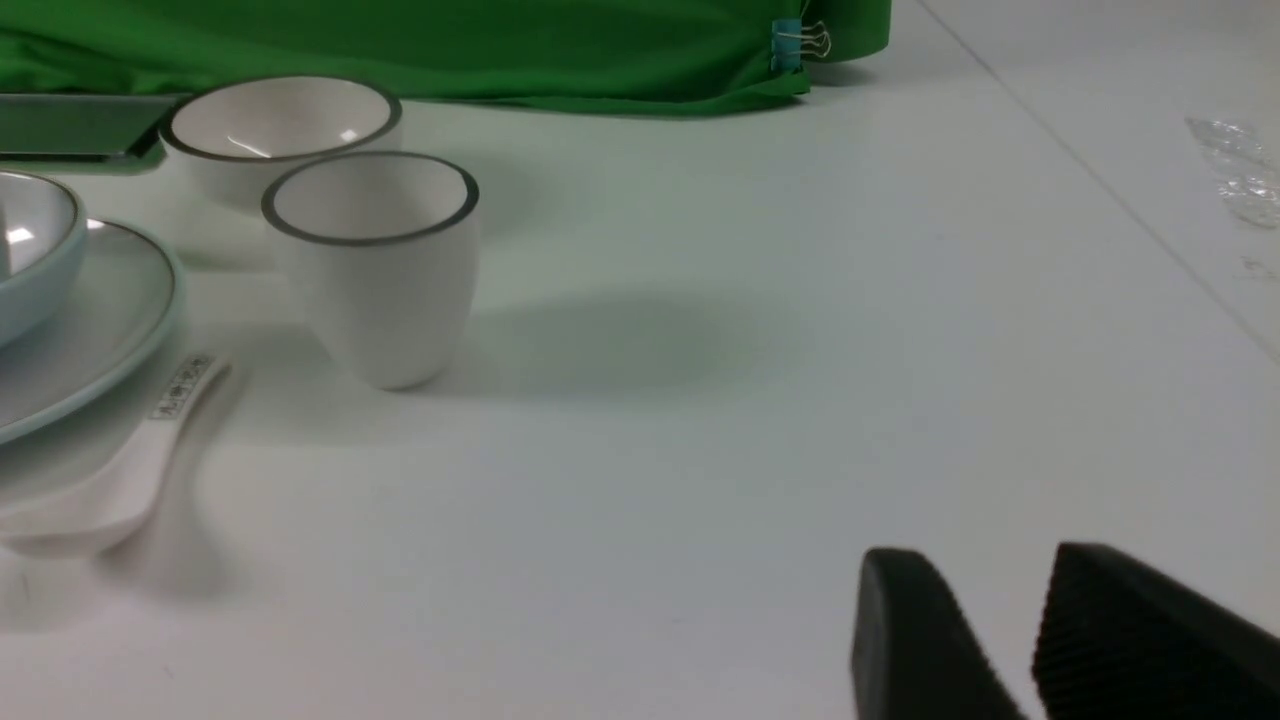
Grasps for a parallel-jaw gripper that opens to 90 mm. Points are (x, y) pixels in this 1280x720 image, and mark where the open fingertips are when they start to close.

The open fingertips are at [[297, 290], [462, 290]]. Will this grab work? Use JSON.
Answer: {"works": false, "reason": "too_narrow"}

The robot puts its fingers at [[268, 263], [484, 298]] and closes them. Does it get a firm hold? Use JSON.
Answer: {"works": true}

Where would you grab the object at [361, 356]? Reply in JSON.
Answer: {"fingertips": [[257, 269], [499, 240]]}

